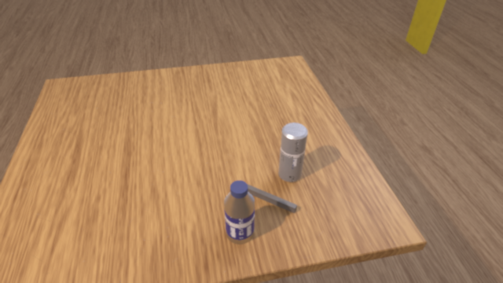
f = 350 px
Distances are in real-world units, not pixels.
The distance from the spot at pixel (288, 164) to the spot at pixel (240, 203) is 18.5 centimetres.
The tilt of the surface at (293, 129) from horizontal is 0°.
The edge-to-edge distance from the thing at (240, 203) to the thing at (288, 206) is 6.6 centimetres.
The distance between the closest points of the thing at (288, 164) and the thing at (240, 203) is 13.6 centimetres.
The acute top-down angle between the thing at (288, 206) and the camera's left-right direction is 29°.
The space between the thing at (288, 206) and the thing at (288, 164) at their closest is 5.8 centimetres.
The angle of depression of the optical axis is 41°.
